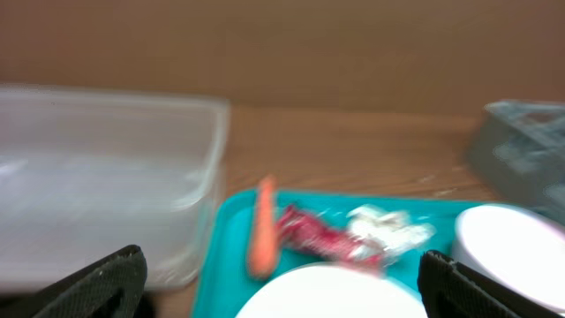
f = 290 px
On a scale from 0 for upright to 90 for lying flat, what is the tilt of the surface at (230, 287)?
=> 89°
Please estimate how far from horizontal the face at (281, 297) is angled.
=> 36°
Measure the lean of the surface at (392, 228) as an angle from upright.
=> 61°
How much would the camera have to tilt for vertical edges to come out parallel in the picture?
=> 34°
